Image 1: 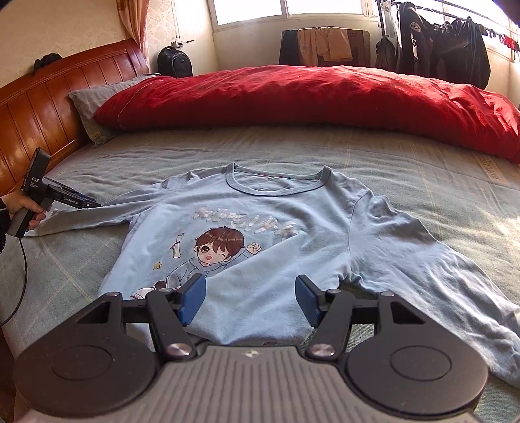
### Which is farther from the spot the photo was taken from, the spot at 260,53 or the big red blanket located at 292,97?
the spot at 260,53

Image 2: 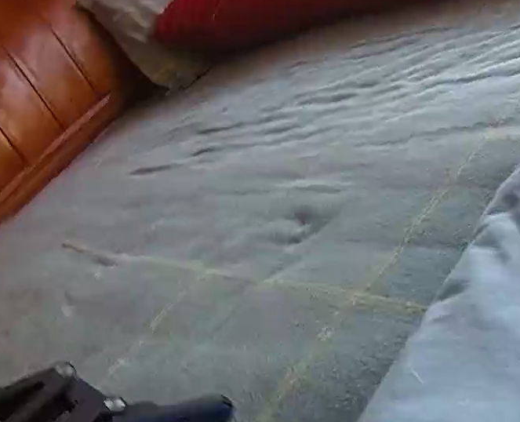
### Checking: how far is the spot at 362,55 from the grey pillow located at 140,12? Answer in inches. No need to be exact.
33 inches

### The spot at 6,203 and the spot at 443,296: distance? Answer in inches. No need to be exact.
48 inches

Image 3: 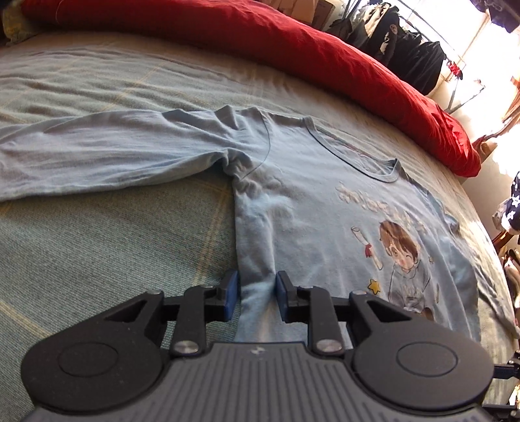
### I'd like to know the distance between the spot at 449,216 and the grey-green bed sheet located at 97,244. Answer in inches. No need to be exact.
21 inches

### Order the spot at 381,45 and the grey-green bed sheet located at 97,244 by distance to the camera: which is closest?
the grey-green bed sheet located at 97,244

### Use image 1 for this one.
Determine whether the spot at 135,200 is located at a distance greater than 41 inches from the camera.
no

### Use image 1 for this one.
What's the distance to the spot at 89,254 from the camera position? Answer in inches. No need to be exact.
13 inches

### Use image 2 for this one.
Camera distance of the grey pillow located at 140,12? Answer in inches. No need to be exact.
55 inches

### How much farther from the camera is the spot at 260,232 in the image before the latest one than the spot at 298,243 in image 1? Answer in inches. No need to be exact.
6 inches

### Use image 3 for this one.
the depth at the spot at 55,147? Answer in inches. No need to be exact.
6 inches

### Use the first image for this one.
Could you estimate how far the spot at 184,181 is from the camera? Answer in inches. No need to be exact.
19 inches

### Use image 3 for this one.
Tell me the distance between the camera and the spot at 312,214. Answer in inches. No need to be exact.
9 inches

